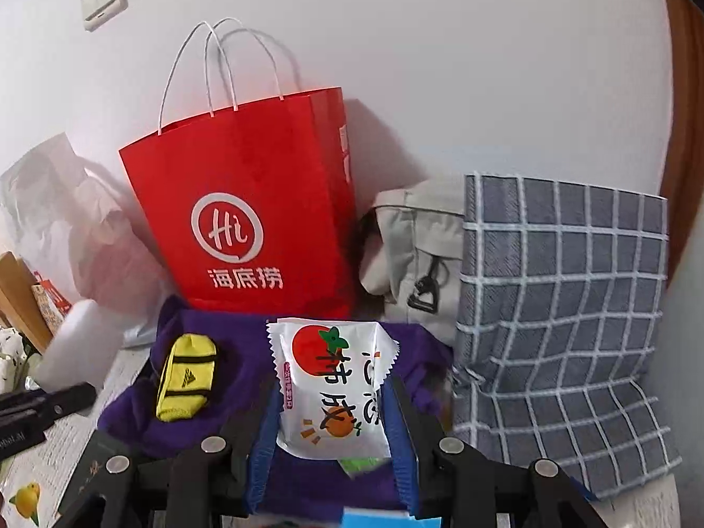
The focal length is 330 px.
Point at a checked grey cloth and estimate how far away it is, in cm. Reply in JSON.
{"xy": [564, 272], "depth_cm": 22.9}
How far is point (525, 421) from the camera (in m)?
0.258
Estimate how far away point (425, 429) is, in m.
0.081
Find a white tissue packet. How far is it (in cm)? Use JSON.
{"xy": [333, 367], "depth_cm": 12.6}
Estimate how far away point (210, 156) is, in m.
0.268
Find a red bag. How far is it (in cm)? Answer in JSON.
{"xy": [245, 193], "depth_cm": 29.0}
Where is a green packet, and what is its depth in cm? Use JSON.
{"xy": [353, 467], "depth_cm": 25.3}
